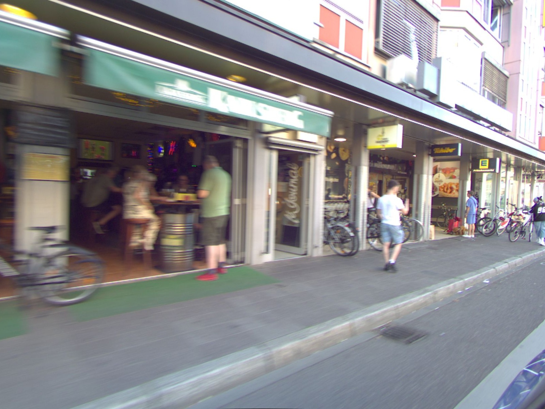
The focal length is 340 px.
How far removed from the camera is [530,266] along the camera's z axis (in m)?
8.08

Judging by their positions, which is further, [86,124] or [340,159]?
[340,159]

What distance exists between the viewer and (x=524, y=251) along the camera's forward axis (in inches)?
375

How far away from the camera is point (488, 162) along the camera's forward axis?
12.4 m

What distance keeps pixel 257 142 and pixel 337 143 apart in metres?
6.58

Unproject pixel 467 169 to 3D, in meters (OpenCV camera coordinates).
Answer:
(7.31, -1.26, 12.95)

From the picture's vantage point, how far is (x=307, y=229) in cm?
735

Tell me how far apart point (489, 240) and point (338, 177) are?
5.41 metres

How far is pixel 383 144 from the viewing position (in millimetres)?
7962

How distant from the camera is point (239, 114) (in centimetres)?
370

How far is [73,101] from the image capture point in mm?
4155

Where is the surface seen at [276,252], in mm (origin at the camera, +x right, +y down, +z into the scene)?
(72, 1008, 7482)

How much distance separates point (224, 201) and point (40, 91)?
2.70 metres

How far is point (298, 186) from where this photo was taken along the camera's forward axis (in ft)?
25.0

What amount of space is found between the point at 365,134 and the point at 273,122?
16.1 feet

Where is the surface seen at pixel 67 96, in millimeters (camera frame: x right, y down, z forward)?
(-2549, -1285, 4117)

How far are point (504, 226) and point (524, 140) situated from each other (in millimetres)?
3253

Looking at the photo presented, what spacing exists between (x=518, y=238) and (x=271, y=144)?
10.7 meters

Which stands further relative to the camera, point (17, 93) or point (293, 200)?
point (293, 200)

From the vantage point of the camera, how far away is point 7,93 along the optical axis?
3713mm

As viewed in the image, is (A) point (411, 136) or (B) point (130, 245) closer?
(B) point (130, 245)

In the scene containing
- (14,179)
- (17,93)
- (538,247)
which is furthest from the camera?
(538,247)

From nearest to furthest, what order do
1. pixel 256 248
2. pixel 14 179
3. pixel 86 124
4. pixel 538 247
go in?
pixel 256 248 → pixel 14 179 → pixel 86 124 → pixel 538 247
